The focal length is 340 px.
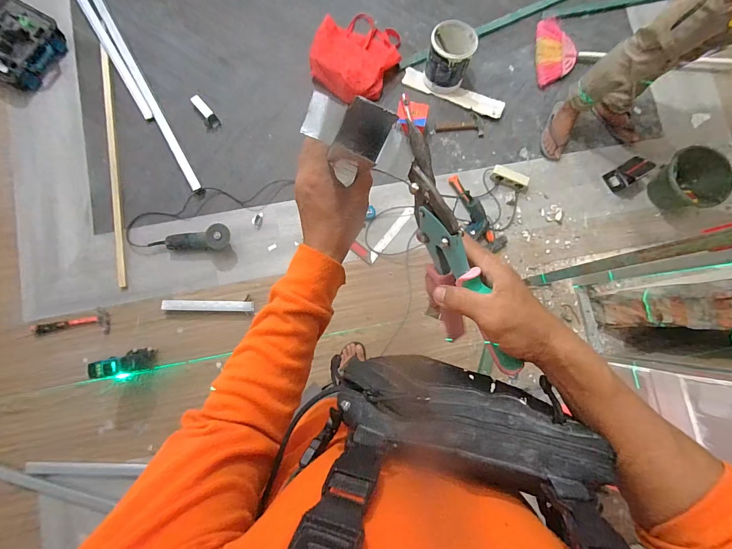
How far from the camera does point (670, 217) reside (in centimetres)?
152.4

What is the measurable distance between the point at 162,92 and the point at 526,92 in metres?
1.60

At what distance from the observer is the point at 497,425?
0.30 meters

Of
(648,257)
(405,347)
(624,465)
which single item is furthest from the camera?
(405,347)

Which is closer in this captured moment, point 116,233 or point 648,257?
point 648,257

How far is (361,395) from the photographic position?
0.972 feet

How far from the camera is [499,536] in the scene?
0.815 feet

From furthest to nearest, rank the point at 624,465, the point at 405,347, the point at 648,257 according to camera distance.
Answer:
the point at 405,347, the point at 648,257, the point at 624,465

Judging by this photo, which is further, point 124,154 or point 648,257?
point 124,154

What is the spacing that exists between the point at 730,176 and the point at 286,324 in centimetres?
188.8

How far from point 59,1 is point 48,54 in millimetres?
259

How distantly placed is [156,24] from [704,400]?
2500 mm

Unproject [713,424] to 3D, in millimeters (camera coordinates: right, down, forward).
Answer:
(1007, 436, 1002)

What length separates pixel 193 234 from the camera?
1414 millimetres

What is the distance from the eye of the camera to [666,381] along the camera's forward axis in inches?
43.29

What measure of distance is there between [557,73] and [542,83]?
68 millimetres

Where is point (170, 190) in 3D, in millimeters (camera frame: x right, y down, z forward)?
(-840, -359, 1454)

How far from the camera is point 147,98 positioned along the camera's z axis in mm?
1481

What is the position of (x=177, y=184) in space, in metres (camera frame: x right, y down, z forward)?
(-0.808, -0.383, 1.448)

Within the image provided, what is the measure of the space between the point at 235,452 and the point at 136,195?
1.54 metres

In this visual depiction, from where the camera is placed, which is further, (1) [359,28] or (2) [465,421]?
(1) [359,28]

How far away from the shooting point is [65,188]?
1455mm

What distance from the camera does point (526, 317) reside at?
28.9 centimetres
